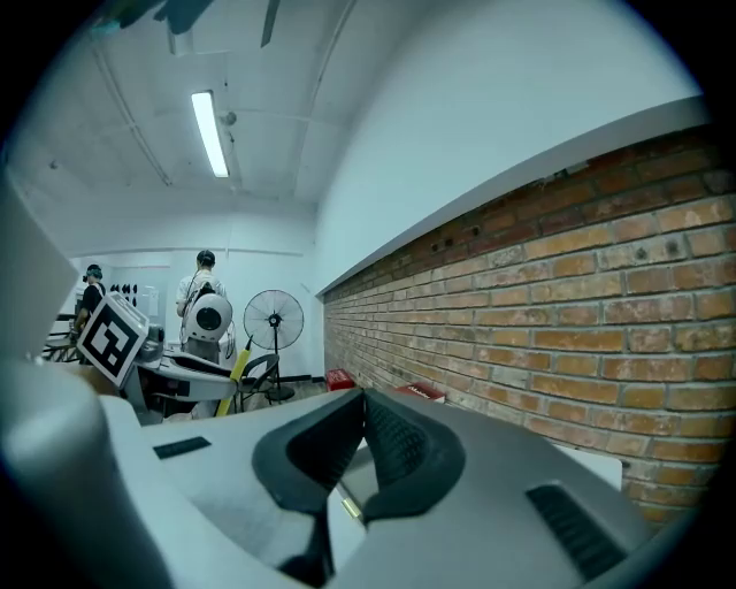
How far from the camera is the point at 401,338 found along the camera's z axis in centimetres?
86.0

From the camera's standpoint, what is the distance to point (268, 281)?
2.457 metres

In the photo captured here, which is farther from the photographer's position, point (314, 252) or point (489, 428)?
point (314, 252)

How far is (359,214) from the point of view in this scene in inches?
41.93

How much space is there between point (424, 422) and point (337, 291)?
77.13 inches

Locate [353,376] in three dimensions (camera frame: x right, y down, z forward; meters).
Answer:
(-0.130, 0.702, 1.433)

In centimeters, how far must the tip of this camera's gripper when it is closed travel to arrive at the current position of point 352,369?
148.0

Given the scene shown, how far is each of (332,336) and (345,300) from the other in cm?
64.1

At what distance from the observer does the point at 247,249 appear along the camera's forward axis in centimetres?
236.0

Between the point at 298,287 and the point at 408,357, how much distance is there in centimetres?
228.0

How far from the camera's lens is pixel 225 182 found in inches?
80.14

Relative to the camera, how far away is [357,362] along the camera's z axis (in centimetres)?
137.8

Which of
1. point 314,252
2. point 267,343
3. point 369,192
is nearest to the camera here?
point 369,192

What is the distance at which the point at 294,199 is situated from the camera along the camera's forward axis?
2689mm

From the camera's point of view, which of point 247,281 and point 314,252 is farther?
point 314,252

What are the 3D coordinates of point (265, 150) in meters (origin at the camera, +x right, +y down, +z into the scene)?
(-1.316, -1.863, 1.626)

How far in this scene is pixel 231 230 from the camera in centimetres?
226.2

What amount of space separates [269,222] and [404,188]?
106.86 inches

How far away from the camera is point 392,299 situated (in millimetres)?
960

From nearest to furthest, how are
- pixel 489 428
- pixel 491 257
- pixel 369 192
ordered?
pixel 489 428 < pixel 491 257 < pixel 369 192

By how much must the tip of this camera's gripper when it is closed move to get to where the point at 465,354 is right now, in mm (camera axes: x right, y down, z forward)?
(336, 147, 425)

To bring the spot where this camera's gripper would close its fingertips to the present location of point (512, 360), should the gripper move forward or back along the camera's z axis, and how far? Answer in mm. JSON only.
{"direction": "forward", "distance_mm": 279}

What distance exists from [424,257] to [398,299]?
27.4 cm

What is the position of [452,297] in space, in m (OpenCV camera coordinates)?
(0.307, 0.004, 0.599)

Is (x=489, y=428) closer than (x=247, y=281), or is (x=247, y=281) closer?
(x=489, y=428)

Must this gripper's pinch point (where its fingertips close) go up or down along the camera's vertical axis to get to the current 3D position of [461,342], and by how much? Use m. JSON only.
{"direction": "down", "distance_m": 0.106}

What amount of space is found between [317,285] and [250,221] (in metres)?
1.643
